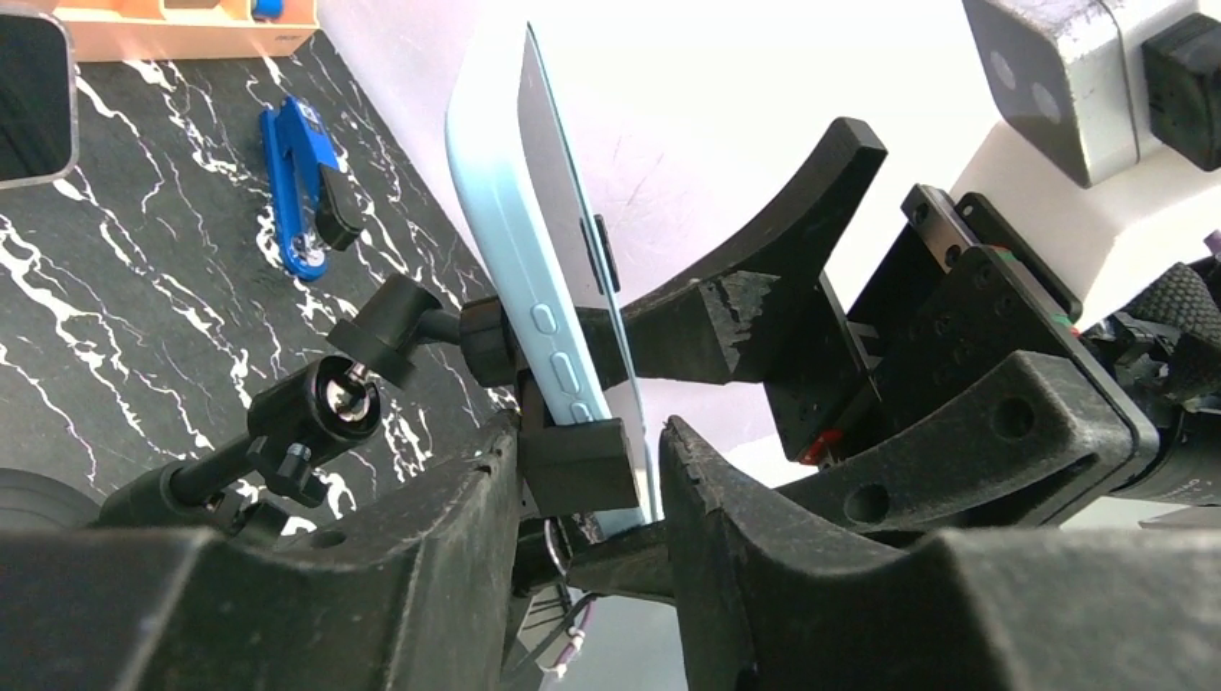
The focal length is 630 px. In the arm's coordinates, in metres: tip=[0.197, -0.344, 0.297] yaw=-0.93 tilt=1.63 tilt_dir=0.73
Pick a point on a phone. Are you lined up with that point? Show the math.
Phone: pixel (527, 212)
Going straight down, the gripper lands at: (26, 666)
Gap right in the image ≈ -0.058 m (measured parallel to the ground, though from here the point appears right of the landing spot)
Gap up in the image ≈ -0.007 m (measured parallel to the ground, though from here the point appears above the landing spot)
Image right, in the arm's axes = (cos(yaw), sin(yaw)) = (cos(-0.93), sin(-0.93)) = (0.598, -0.802)
Image up, in the arm's axes = (-sin(yaw), cos(yaw)) = (0.802, 0.598)
Move = gap right · image right + gap up · image up = -0.058 · (0.598, -0.802) + (-0.007) · (0.802, 0.598) = (-0.040, 0.042) m
Target = tip + move = (0.197, -0.344) + (-0.040, 0.042) = (0.157, -0.302) m
Distance to move = √((-0.040)² + 0.042²) = 0.058 m
Lined up (within 0.02 m)? 0.058 ≥ 0.02, so no
